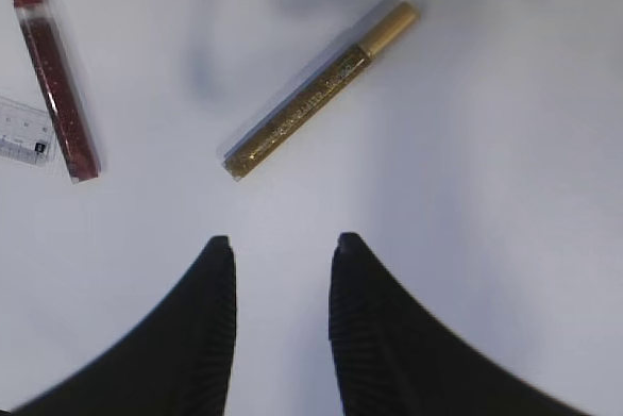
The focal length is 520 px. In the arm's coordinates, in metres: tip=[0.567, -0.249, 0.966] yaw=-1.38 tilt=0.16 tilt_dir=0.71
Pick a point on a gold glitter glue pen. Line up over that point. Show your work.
Gold glitter glue pen: at (320, 89)
Where the gripper would land: (299, 102)
Gap right in the picture ≈ 0.012 m
Gap up in the picture ≈ 0.007 m
Picture right, in the arm's axes = (cos(yaw), sin(yaw)) = (cos(-1.38), sin(-1.38)) = (0.190, -0.982)
Picture up, in the arm's axes = (-sin(yaw), cos(yaw)) = (0.982, 0.190)
Move = gap right * picture right + gap up * picture up = 0.012 * (0.190, -0.982) + 0.007 * (0.982, 0.190) = (0.009, -0.010) m
Goal = tip + move = (0.567, -0.249) + (0.009, -0.010) = (0.576, -0.259) m
Distance to move = sqrt(0.009^2 + (-0.010)^2) = 0.013 m
Lined up before moving (within 0.02 m)? 0.013 < 0.02, so yes
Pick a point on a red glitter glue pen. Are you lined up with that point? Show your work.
Red glitter glue pen: at (48, 57)
Where the gripper would land: (299, 102)
Gap right in the picture ≈ -0.135 m
Gap up in the picture ≈ 0.021 m
Picture right, in the arm's axes = (cos(yaw), sin(yaw)) = (cos(-1.38), sin(-1.38)) = (0.190, -0.982)
Picture up, in the arm's axes = (-sin(yaw), cos(yaw)) = (0.982, 0.190)
Move = gap right * picture right + gap up * picture up = -0.135 * (0.190, -0.982) + 0.021 * (0.982, 0.190) = (-0.005, 0.137) m
Goal = tip + move = (0.567, -0.249) + (-0.005, 0.137) = (0.562, -0.112) m
Distance to move = sqrt((-0.005)^2 + 0.137^2) = 0.137 m
Lined up (within 0.02 m)? 0.137 >= 0.02, so no
